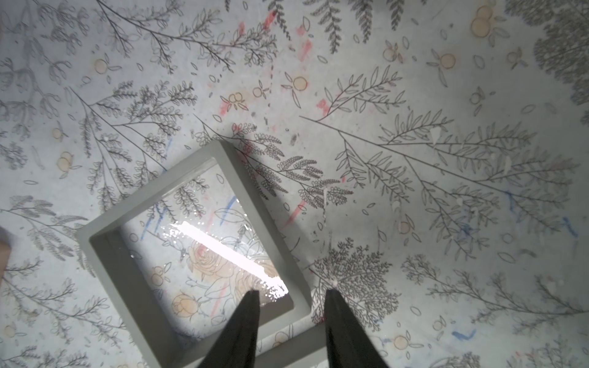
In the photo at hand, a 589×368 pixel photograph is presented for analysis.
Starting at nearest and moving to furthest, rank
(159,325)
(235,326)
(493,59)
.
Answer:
1. (235,326)
2. (493,59)
3. (159,325)

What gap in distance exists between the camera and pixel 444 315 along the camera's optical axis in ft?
0.438

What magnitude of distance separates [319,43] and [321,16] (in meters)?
0.015

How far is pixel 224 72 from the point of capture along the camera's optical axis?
0.435 feet

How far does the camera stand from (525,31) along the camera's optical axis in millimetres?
118

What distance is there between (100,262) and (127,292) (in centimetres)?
2.5

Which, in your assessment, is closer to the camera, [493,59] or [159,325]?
[493,59]

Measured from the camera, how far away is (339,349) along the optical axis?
7.2 cm

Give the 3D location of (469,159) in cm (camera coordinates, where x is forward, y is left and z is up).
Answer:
(12.5, -10.8, 1.4)

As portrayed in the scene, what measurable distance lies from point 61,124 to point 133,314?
0.131m

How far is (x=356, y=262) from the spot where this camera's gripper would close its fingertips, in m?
0.058

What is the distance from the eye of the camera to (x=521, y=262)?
128 mm

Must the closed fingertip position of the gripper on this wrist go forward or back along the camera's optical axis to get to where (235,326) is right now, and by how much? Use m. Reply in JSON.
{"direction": "back", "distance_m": 0.025}

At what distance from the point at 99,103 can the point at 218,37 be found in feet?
0.304

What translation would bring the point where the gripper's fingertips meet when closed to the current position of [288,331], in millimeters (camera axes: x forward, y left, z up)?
(47, 3, -45)

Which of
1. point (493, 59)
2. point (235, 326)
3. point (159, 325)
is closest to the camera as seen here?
point (235, 326)

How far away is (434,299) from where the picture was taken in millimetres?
133

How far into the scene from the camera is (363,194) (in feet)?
0.432

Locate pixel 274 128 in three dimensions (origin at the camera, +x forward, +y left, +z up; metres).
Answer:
(0.133, 0.011, 0.033)

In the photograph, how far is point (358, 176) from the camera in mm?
131

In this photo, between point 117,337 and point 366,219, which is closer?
point 366,219

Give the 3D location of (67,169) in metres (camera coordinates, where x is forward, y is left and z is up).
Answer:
(0.146, 0.159, 0.010)

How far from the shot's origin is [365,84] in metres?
0.127

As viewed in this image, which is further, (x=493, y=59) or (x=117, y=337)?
(x=117, y=337)

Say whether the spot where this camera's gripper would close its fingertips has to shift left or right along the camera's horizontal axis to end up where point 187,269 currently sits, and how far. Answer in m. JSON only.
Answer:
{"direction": "left", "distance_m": 0.073}

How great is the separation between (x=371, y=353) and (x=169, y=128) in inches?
6.07

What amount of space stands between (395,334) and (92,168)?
0.765ft
